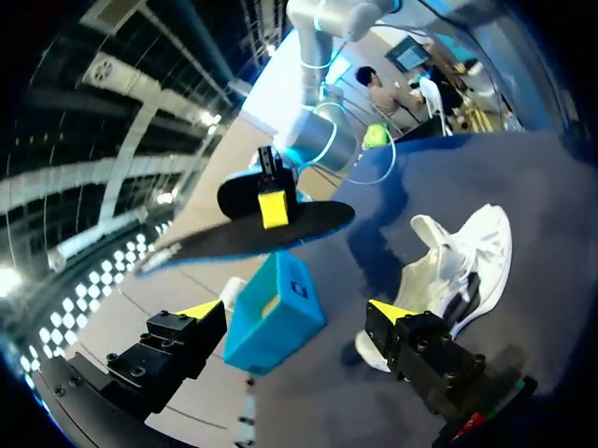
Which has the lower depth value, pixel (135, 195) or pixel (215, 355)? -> pixel (215, 355)
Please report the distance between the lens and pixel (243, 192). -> roughly 0.26 m
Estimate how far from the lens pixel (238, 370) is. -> roughly 1.73 m
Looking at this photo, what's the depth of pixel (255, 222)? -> roughly 0.19 m
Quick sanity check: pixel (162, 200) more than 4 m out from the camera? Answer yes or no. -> yes
